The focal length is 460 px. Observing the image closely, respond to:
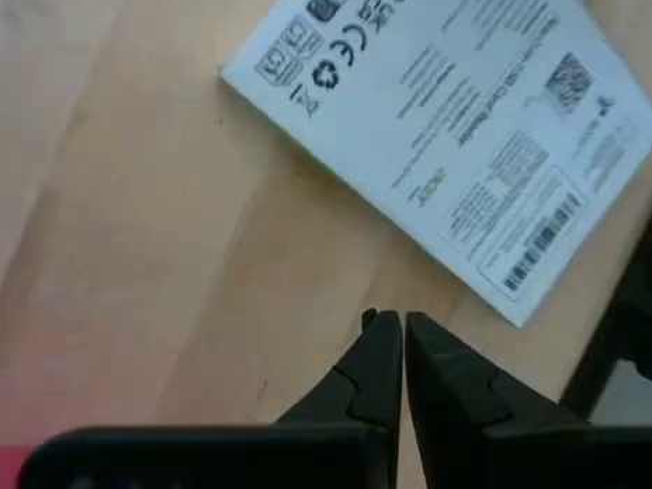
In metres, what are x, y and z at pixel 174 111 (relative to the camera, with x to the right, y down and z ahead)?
(-0.038, -0.033, 0.118)

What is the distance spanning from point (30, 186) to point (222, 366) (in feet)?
0.220

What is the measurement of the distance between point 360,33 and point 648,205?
130 millimetres

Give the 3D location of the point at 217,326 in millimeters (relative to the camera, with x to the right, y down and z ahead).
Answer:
(-31, 23, 132)

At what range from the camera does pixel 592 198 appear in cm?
13.6

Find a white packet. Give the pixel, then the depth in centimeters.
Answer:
(450, 128), 12.2 centimeters

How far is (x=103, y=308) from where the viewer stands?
12.3cm

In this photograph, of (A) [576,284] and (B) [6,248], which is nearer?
(B) [6,248]

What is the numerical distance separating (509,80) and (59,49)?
114 mm

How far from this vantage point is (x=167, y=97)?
0.385 ft

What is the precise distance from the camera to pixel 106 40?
112 mm

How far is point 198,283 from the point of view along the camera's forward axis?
5.05 inches

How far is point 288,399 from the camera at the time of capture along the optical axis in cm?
14.2

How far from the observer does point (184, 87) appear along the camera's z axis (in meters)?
0.118

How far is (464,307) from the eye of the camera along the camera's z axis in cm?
15.1

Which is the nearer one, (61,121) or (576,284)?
(61,121)

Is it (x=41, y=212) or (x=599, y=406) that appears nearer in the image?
(x=41, y=212)

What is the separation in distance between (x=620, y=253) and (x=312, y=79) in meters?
0.134
